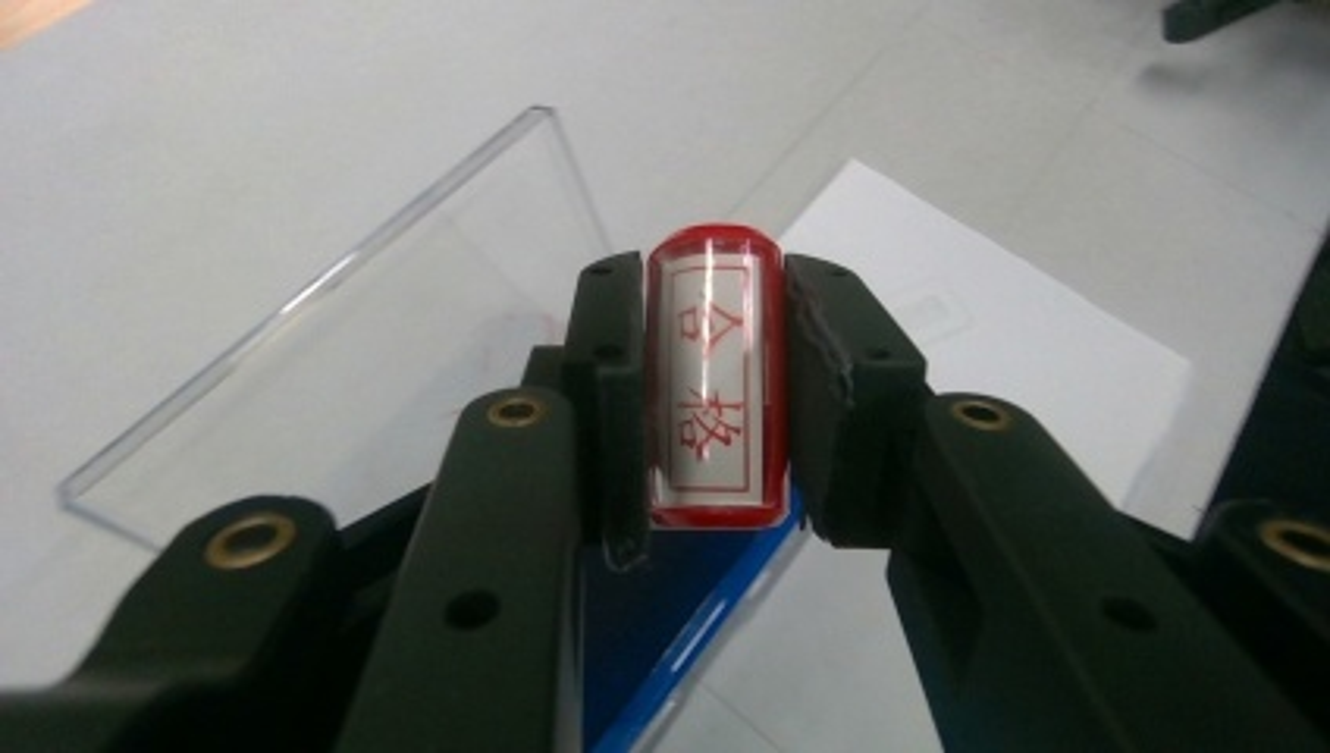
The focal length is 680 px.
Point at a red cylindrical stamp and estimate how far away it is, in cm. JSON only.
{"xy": [713, 268], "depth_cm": 10.5}
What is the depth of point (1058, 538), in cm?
6.1
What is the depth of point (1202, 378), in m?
0.26
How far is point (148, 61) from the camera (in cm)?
30.2
